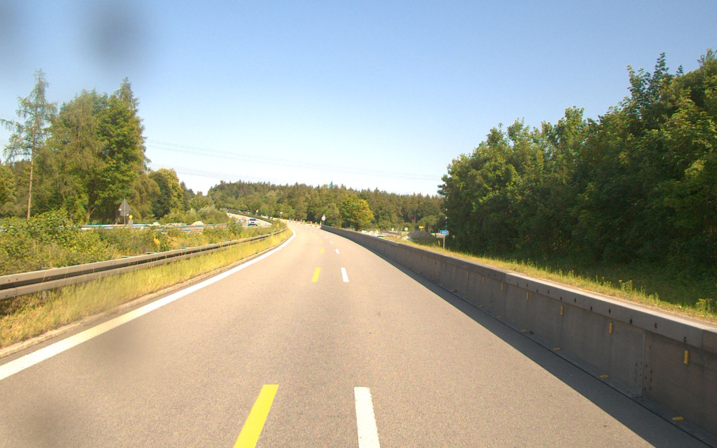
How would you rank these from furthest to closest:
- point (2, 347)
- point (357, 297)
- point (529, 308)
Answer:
point (357, 297)
point (529, 308)
point (2, 347)

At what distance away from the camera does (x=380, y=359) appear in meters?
7.61

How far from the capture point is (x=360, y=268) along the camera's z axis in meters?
23.5

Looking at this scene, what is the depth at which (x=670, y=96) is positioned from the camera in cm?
2546

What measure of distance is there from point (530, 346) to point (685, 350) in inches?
123

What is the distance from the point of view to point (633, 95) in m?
29.4

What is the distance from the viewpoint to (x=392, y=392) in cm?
616

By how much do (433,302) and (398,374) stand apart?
6496mm

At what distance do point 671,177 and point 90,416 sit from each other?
23956mm

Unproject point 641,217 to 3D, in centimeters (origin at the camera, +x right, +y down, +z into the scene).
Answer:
(1165, -24, 2747)

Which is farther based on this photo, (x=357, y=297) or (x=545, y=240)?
(x=545, y=240)

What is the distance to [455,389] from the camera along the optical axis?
20.6 feet

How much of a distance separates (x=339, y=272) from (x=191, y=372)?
1435 cm

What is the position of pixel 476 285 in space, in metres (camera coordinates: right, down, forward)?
(2.39, 1.18, 13.49)

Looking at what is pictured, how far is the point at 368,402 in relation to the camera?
5.88 m

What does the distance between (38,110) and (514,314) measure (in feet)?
147

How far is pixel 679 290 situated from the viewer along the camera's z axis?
2066 centimetres

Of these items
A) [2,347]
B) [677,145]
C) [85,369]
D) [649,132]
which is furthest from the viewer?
[649,132]

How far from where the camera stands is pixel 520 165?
46.9m

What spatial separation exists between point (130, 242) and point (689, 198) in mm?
16644

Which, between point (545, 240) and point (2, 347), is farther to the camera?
point (545, 240)

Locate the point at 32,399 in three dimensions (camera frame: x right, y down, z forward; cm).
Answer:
(-283, 145, 578)

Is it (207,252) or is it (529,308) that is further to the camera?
(207,252)
